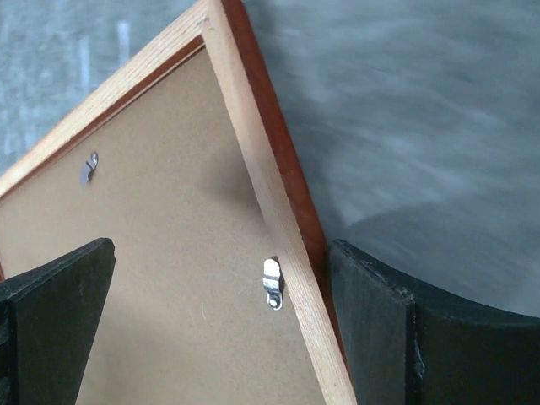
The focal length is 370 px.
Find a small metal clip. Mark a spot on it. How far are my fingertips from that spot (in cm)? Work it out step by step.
Where the fingertips would meet: pixel (219, 247), depth ≈ 14.9 cm
Small metal clip: pixel (272, 270), depth ≈ 16.6 cm
Forward = object depth − fingertip depth = 16.6 − 14.9 = 1.7 cm
Right of the fingertips ≈ 2.4 cm
Down from the fingertips ≈ 1.3 cm
Distance = √(forward² + right² + down²) = √(1.7² + 2.4² + 1.3²) = 3.2 cm
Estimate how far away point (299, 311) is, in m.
0.150
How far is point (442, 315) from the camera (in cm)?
6.9
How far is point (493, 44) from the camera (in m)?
0.114
